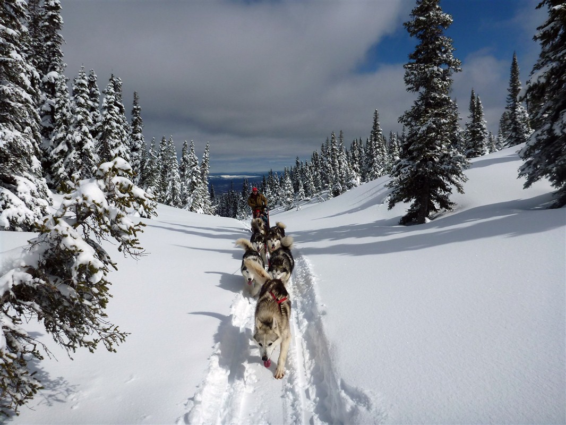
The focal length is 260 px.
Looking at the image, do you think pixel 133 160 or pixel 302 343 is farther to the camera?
pixel 133 160

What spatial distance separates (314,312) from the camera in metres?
5.36

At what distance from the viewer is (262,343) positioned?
3920 mm

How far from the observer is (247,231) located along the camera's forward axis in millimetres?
21562

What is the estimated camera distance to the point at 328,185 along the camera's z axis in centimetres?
7194

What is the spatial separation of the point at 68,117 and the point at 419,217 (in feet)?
92.9

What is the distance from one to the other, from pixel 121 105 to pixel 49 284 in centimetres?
3265

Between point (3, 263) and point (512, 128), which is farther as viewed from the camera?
point (512, 128)

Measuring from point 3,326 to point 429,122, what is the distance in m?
15.5

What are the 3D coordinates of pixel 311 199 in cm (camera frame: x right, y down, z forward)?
(817, -367, 7306)

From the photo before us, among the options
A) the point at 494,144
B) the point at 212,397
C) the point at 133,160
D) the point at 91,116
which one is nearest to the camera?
the point at 212,397

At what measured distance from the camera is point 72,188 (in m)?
2.53

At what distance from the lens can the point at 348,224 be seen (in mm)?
18188

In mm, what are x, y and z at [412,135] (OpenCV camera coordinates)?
(6944, -4132, 13836)

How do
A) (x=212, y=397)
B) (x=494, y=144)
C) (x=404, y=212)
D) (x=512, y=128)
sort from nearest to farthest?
(x=212, y=397) < (x=404, y=212) < (x=512, y=128) < (x=494, y=144)

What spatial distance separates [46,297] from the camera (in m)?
2.59

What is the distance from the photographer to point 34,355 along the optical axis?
8.78ft

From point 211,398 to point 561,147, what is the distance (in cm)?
1354

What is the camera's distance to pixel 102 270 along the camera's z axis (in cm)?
263

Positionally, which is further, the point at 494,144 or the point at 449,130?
the point at 494,144

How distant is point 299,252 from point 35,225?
9252 mm

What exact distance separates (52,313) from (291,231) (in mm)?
16393

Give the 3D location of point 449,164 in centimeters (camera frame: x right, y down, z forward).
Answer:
(854, -244, 1327)
